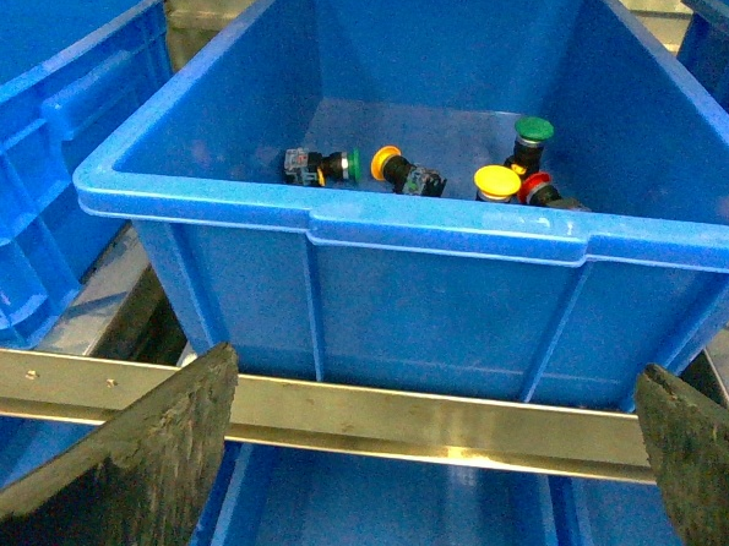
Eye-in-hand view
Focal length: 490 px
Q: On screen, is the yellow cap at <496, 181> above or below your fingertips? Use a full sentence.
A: In the image, the yellow cap at <496, 181> is above the fingertips.
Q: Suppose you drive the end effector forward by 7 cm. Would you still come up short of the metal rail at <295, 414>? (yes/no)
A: yes
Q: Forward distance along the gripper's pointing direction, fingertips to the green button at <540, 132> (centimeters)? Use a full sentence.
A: The green button at <540, 132> lies ahead of the gripper tips, along the gripper axis, by 41.9 cm.
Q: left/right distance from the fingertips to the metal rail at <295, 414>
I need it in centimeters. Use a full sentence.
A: I need to move sideways to line up with the metal rail at <295, 414>, and the move is 7.1 cm left.
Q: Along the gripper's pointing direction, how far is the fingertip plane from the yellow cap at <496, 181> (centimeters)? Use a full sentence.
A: The axial distance from the jaws to the yellow cap at <496, 181> is 37.0 cm.
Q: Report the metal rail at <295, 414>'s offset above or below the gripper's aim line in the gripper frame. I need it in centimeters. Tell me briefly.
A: It's 17.8 cm down.
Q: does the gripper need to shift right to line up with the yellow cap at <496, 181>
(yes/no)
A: yes
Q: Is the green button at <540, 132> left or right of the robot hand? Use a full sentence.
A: In this image, the green button at <540, 132> sits on the gripper's right.
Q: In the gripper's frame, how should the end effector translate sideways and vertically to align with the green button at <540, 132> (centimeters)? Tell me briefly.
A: The gripper should go 14.4 cm right and 6.8 cm down.
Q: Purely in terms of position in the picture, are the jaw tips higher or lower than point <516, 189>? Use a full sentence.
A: The jaw tips are lower in the picture.
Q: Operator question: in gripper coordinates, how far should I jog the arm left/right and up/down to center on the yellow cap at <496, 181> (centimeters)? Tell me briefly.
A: Go 9.3 cm right and 10.3 cm down.
